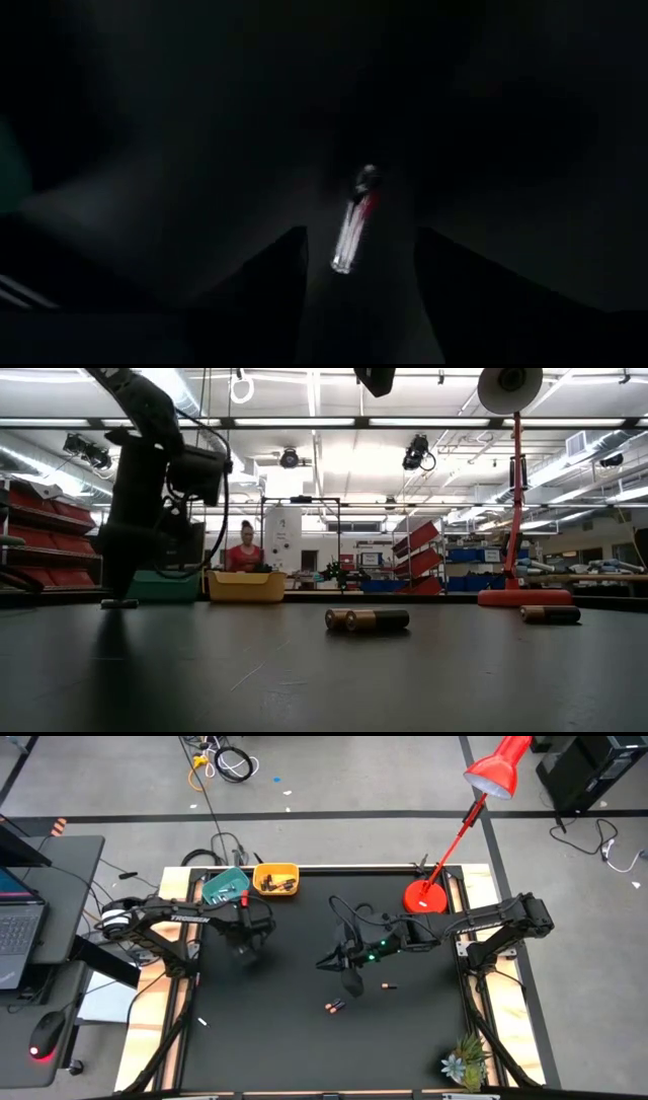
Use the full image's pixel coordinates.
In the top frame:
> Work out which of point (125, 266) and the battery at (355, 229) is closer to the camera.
The battery at (355, 229)
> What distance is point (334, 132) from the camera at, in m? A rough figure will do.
0.11 meters
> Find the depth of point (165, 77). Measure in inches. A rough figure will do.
5 inches
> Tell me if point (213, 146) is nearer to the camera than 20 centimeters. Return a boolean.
True
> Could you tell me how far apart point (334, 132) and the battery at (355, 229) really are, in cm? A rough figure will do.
4 centimeters
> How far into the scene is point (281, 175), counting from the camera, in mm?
124 millimeters
